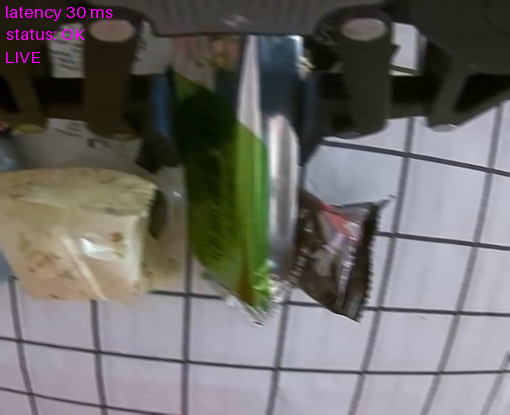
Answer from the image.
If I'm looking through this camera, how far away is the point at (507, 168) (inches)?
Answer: The camera sees the point at (507, 168) at a depth of 7.4 inches.
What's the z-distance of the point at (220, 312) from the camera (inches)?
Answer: The point at (220, 312) has a depth from the camera of 7.8 inches.
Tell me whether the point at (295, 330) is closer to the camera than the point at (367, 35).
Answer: Nope
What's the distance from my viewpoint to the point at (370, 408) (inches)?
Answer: The point at (370, 408) sits 8.5 inches from the camera.
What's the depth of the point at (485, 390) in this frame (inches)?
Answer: Judging by eye, the point at (485, 390) is 8.5 inches from the camera.
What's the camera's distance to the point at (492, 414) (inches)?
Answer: From the lens, the point at (492, 414) is about 8.8 inches away.
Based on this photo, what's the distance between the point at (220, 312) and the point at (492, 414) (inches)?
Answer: The point at (492, 414) lies at a distance from the point at (220, 312) of about 7.5 inches.
